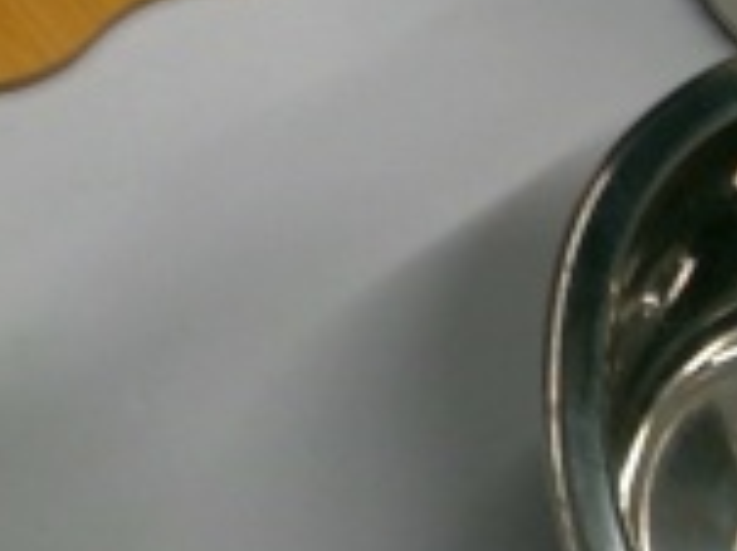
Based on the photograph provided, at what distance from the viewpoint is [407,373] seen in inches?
6.80

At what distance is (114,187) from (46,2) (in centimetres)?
4.0

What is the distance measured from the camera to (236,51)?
19.6cm

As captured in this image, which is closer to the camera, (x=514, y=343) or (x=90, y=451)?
(x=90, y=451)

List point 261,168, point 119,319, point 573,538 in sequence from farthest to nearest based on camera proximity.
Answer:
point 261,168 > point 119,319 > point 573,538

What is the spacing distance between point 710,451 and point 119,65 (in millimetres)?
120

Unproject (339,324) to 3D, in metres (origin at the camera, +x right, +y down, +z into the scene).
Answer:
(-0.005, 0.008, 0.174)

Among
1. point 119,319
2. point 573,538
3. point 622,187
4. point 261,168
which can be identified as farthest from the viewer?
point 261,168

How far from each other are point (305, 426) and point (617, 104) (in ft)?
0.308

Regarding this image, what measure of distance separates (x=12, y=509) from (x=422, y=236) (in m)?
0.083

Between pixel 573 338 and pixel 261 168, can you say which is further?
pixel 261 168

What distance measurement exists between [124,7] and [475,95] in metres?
0.067

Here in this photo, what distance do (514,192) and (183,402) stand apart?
73 millimetres

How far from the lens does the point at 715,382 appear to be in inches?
7.11

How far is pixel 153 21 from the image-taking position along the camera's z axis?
0.195 metres

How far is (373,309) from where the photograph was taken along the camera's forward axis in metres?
0.177

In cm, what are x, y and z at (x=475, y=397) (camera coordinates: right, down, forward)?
(1.7, 2.0, 17.4)

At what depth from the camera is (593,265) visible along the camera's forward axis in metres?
0.135

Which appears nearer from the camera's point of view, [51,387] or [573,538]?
[573,538]

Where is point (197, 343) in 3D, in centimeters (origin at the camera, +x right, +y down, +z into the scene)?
(-2.7, 1.1, 16.6)

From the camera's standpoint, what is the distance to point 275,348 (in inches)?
6.65

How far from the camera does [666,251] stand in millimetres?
159

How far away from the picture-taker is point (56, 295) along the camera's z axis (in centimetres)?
16.4
